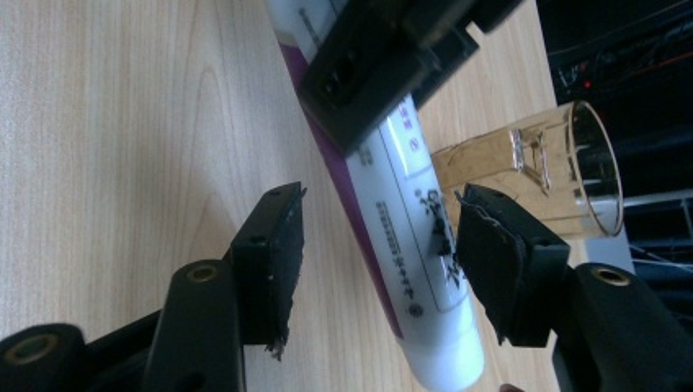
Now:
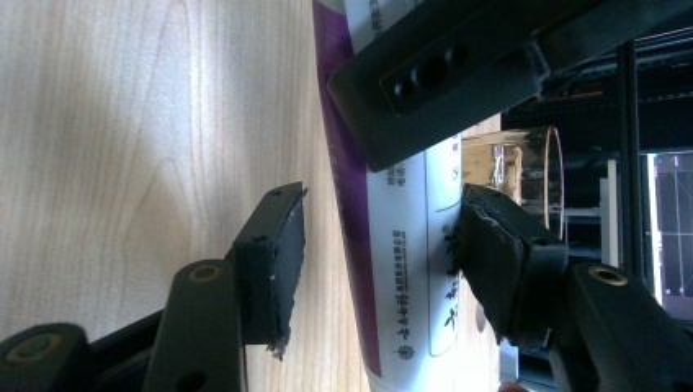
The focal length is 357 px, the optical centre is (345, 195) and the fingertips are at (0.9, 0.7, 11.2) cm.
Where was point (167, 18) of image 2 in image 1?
[201, 85]
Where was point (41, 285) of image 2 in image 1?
[132, 298]
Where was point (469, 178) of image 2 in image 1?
[483, 166]
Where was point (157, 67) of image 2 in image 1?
[198, 123]
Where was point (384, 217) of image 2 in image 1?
[366, 193]
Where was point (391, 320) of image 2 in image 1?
[396, 283]
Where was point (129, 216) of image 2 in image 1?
[189, 242]
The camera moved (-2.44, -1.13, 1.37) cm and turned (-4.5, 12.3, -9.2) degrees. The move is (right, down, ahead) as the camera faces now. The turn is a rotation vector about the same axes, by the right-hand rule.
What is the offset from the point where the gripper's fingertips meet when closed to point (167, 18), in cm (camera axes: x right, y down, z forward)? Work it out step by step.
Match in image 1: (201, 85)
Lens distortion: small
With the camera's turn undone = (201, 85) rotated by (4.5, -12.3, 9.2) degrees = (121, 6)
Disparity in x = 121 − 167 = -46 px
Pixels from centre = 121 − 345 = -224 px
Depth = (focal length × move right − pixels from centre × move ahead) / disparity = (357 × (-2.44) − (-224) × 1.37) / (-46) = (-871.08 − (-306.88)) / (-46) = -564.2 / (-46) = 12.3 cm
Right of the camera = (x − centre x) × depth / focal length = (167 − 345) × 12.3 / 357 = -6.1 cm
Down from the camera = (y − centre y) × depth / focal length = (18 − 195) × 12.3 / 357 = -6.1 cm
Offset = (right, down, depth) − fingertips = (-6.1, -6.1, 12.3) − (0.9, 0.7, 11.2) = (-7.0, -6.8, 1.1) cm
Would closing now pinch that exact spot? no
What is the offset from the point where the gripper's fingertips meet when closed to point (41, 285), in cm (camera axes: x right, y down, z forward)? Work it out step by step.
Match in image 1: (132, 298)
Lens distortion: small
With the camera's turn undone = (132, 298) rotated by (4.5, -12.3, 9.2) degrees = (1, 236)
Disparity in y = 236 − 285 = -49 px
Pixels from centre = 236 − 195 = 41 px
Depth = (focal length × move down − pixels from centre × move ahead) / disparity = (357 × (-1.13) − 41 × 1.37) / (-49) = (-403.41 − 56.17) / (-49) = -459.58 / (-49) = 9.4 cm
Right of the camera = (x − centre x) × depth / focal length = (41 − 345) × 9.4 / 357 = -8.0 cm
Down from the camera = (y − centre y) × depth / focal length = (285 − 195) × 9.4 / 357 = 2.4 cm
Offset = (right, down, depth) − fingertips = (-8.0, 2.4, 9.4) − (0.9, 0.7, 11.2) = (-8.9, 1.7, -1.8) cm
Would closing now pinch that exact spot? no
